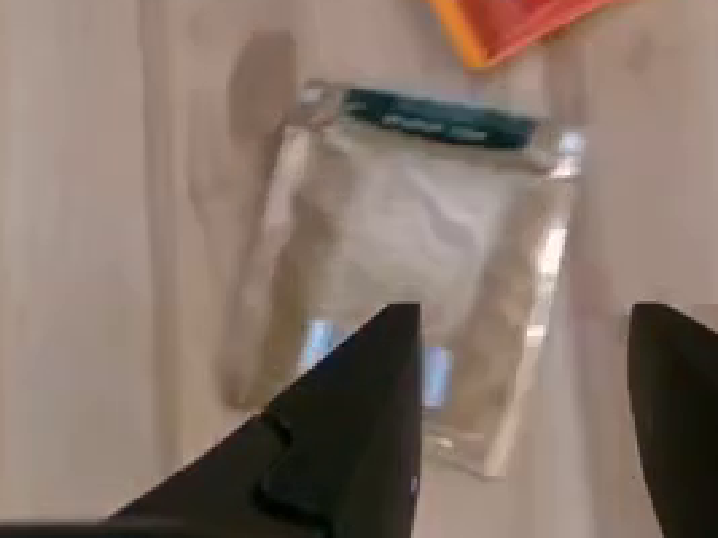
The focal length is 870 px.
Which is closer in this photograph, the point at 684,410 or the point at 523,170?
the point at 684,410

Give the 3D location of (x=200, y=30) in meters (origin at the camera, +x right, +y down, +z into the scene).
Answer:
(-0.038, -0.057, 0.211)

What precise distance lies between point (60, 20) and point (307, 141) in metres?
0.073

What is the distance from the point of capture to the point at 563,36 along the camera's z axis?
0.616 ft

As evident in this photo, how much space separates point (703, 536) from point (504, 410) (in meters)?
0.103

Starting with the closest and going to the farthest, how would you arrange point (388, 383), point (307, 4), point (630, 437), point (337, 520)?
point (337, 520) < point (388, 383) < point (630, 437) < point (307, 4)

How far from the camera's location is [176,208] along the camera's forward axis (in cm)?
20.8

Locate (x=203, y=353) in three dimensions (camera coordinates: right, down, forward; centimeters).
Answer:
(-3.4, 1.8, 20.3)

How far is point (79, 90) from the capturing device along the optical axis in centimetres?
21.7

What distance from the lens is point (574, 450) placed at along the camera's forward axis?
180mm

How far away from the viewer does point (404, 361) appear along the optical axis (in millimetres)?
89

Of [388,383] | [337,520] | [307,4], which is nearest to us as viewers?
[337,520]

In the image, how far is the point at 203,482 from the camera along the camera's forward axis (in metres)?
0.066

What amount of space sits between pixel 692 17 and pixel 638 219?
0.047m

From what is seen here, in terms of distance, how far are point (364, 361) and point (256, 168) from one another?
0.401ft

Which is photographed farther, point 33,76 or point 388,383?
point 33,76

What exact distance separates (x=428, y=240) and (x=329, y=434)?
122 mm

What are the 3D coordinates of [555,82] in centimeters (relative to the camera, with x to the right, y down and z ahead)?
(4.4, -4.2, 18.8)

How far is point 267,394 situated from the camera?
0.651 feet

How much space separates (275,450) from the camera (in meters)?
0.070

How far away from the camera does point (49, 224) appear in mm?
216

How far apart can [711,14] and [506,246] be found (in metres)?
0.068
